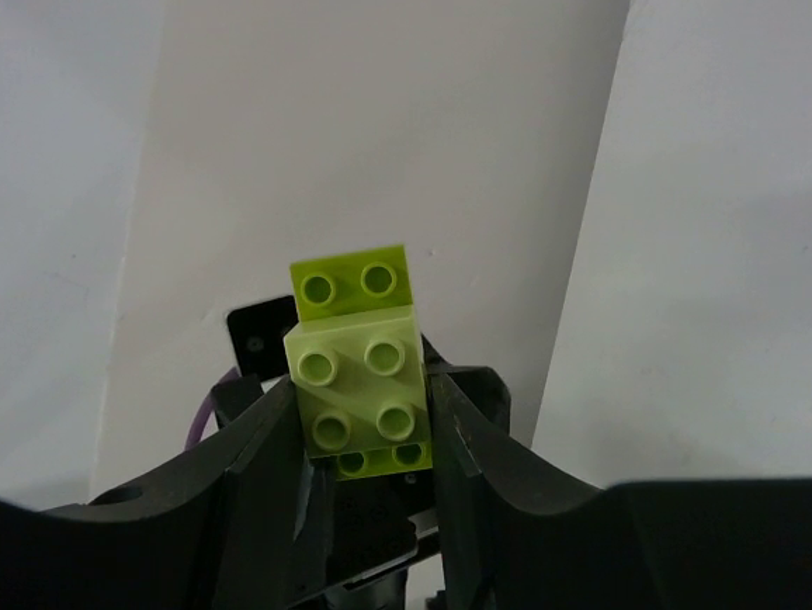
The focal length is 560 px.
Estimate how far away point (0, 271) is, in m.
0.693
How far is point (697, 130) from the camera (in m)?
0.470
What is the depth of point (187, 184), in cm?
68.6
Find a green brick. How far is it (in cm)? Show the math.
Location: (365, 280)
Endpoints: (294, 292), (407, 274)
Size in pixels = sqrt((407 - 294)^2 + (292 - 274)^2) = 114 px
Actual size: about 3.1 cm
Depth = focal length * actual size / size in pixels = 560 * 3.1 / 114 = 15.2 cm
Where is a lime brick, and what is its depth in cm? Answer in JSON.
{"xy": [403, 457], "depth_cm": 14.4}
